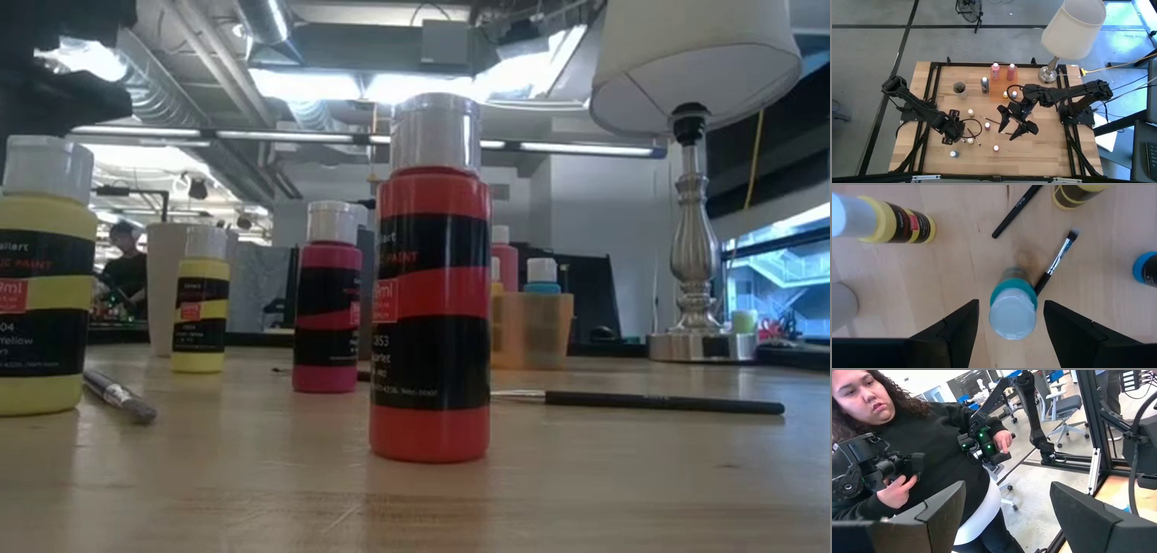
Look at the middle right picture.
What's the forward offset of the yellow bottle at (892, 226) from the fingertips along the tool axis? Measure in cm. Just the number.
3.4
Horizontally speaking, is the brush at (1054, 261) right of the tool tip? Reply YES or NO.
YES
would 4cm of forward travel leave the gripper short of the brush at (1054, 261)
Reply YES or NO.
YES
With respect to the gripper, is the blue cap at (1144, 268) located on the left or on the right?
right
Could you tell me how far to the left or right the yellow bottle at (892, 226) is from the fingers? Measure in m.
left by 0.090
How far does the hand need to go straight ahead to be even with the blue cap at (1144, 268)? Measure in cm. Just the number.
5.2
